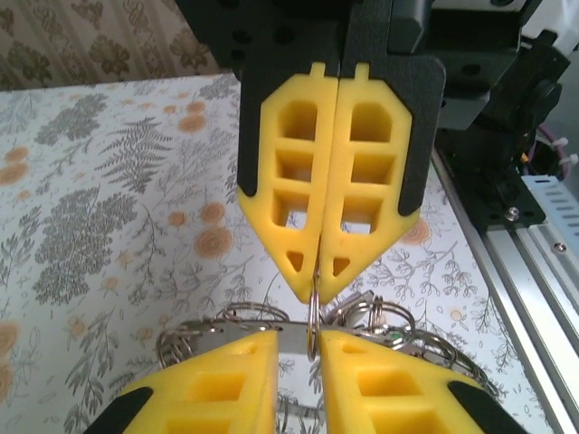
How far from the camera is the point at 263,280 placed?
33.3cm

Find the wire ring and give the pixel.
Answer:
(313, 317)

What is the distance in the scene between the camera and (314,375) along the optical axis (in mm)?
276

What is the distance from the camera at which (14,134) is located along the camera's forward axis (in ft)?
1.67

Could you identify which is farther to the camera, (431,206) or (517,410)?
(431,206)

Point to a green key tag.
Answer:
(394, 338)

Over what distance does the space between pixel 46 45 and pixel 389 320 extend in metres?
0.69

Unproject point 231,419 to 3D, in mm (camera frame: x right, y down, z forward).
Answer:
(-10, 33, 56)

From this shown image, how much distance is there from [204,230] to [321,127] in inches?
11.90

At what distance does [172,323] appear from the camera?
310 mm

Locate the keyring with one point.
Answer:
(199, 326)

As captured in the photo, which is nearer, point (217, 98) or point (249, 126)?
point (249, 126)

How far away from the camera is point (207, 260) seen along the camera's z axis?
0.35 metres

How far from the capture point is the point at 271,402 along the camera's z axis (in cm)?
7.8

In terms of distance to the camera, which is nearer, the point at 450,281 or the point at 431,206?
the point at 450,281

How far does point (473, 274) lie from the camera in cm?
32.4

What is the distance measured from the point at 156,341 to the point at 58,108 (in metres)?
0.45

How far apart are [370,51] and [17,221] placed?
0.46 m

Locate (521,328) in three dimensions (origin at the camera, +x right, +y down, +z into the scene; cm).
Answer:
(19.1, 9.3, 29.0)

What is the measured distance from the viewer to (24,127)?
51.9cm
